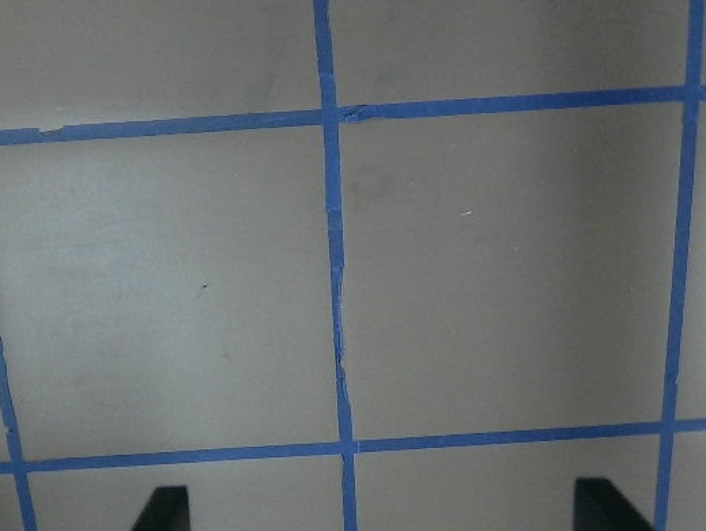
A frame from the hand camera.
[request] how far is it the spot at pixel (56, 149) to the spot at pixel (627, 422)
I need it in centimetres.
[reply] 44.8cm
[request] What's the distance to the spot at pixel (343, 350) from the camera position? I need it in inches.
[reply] 17.8in
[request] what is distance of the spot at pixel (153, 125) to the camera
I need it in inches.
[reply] 16.1in
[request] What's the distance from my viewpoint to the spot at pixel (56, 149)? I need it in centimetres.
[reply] 40.9cm
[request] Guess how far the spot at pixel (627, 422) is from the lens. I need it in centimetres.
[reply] 47.6cm
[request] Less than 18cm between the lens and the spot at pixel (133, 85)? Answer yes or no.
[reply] No
